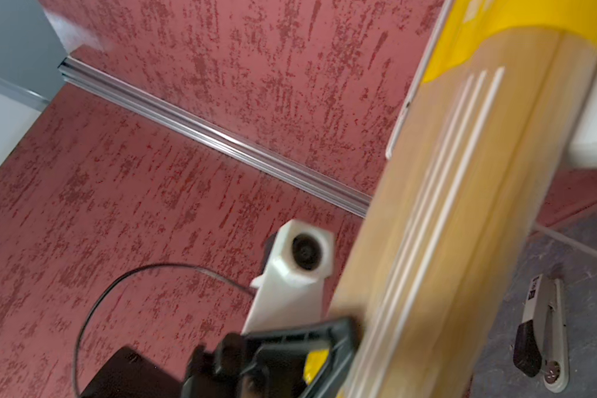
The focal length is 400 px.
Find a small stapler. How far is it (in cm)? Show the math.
Position in the image: (542, 330)
Edges: (515, 334), (566, 331)
Span in pixels = sqrt((566 - 515)**2 + (334 - 331)**2) = 51 px
True span ~ 7.0 cm
Depth = focal length * true span / span in pixels = 400 * 7.0 / 51 = 54.9 cm
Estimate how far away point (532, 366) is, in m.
0.509
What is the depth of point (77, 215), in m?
0.726
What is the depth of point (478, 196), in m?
0.098
